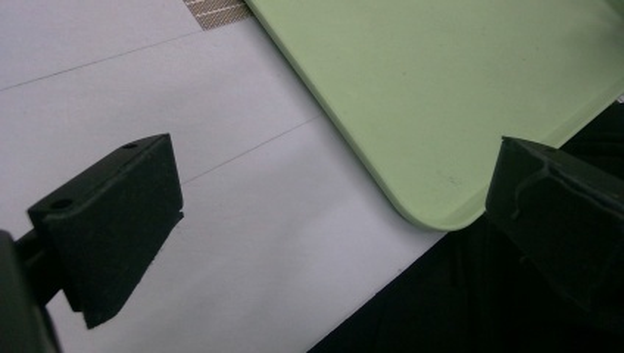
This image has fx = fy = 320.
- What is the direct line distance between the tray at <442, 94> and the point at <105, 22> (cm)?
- 23.2cm
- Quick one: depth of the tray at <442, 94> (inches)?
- 9.4in
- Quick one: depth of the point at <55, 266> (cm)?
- 5.7cm
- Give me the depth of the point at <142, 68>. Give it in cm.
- 19.1cm
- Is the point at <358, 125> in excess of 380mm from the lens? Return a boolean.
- false
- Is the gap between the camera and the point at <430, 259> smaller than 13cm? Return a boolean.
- false
